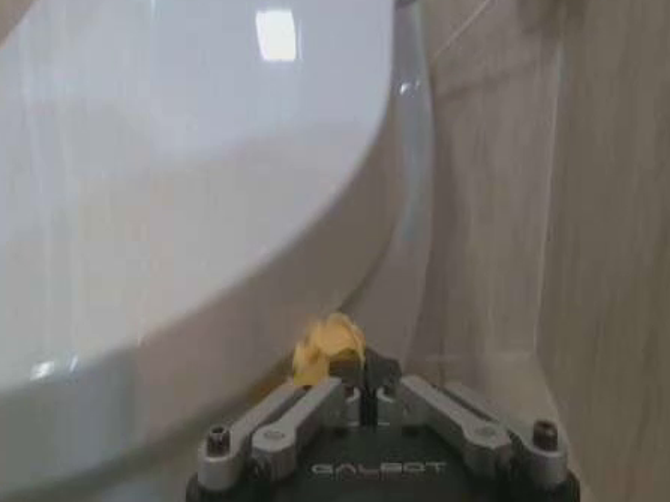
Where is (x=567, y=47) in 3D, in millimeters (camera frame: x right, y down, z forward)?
(359, -237, 726)

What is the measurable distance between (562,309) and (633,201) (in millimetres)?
231

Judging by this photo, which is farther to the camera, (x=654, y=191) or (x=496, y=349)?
(x=496, y=349)

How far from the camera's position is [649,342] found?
517mm

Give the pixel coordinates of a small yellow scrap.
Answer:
(327, 340)

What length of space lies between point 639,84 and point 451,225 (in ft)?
1.04

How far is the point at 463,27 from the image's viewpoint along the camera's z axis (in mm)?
733

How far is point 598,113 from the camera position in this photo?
2.104 ft

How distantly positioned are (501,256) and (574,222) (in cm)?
12.2

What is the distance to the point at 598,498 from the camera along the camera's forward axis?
62.8 cm

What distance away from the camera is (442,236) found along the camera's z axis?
2.633 feet

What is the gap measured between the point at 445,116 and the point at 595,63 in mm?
218

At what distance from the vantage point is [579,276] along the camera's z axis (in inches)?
27.35

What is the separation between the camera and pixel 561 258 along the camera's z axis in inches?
29.74

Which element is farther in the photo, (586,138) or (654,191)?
(586,138)

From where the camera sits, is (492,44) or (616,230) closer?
(616,230)

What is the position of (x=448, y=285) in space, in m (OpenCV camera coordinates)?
(0.193, 0.042, 0.816)

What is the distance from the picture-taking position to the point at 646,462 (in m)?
0.52
